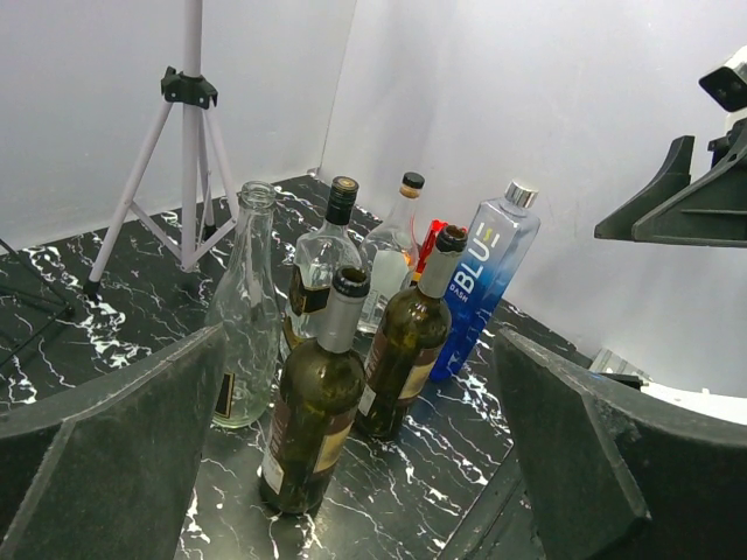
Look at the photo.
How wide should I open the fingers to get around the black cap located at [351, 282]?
27 mm.
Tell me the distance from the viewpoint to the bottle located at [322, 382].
359 mm.
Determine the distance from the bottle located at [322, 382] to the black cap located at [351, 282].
88 mm.
